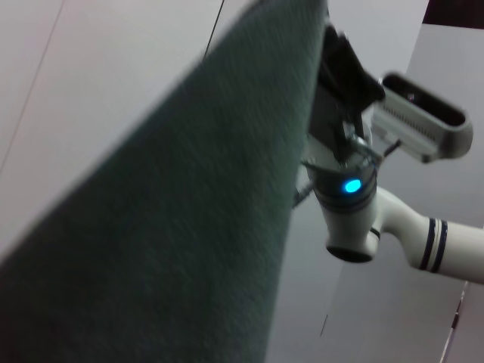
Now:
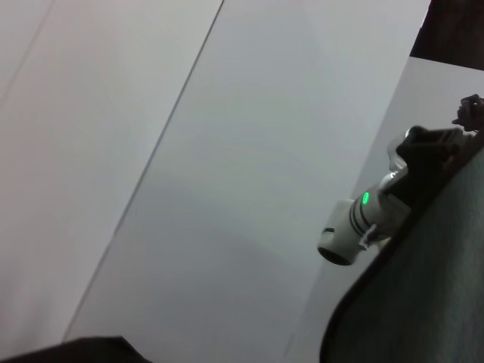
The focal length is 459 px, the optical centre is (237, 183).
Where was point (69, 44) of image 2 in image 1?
[81, 52]
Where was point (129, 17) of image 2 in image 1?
[137, 17]
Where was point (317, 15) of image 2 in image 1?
out of view
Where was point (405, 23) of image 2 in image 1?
out of view
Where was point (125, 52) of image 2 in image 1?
[136, 52]
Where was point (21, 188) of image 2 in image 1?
[50, 195]
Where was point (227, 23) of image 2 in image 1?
[234, 11]
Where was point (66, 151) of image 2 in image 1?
[88, 155]
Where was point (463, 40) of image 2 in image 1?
out of view
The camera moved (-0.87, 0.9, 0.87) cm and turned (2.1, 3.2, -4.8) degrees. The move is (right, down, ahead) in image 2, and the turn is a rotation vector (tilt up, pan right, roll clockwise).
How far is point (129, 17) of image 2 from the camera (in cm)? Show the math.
Match in image 1: (137, 17)
Lens distortion: small
Corrected for the turn = (137, 17) rotated by (-2.1, -3.2, 4.8) degrees = (125, 25)
Shift in y = 25 - 17 = 8 px, too small to triangulate
Depth: about 70.1 cm
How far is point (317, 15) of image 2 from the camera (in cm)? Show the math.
Match in image 1: out of view, so can't triangulate
Depth: about 92.9 cm
